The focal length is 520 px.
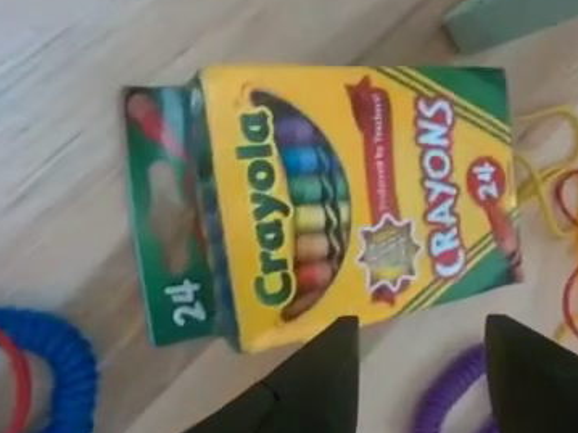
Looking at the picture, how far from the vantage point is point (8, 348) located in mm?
127

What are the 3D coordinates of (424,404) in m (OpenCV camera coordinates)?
(0.049, 0.069, 0.181)

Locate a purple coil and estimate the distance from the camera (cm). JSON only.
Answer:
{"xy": [450, 417], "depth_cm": 18.6}

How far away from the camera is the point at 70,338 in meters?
0.139

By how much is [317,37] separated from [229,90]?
51 millimetres

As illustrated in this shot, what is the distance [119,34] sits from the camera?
5.82 inches

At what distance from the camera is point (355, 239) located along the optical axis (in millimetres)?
140

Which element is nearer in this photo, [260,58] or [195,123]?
[195,123]

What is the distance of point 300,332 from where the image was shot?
135 millimetres

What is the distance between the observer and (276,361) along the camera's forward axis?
0.531 feet

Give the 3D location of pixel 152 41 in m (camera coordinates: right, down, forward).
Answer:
(-0.036, -0.047, 0.151)

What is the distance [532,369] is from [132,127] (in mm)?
116

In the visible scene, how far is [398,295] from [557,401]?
0.079 metres

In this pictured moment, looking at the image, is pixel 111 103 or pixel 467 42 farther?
pixel 467 42

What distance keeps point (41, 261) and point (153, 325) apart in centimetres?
3.2

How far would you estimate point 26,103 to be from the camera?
0.460 feet

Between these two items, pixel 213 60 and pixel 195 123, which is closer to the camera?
pixel 195 123

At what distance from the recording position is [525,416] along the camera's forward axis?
77 millimetres
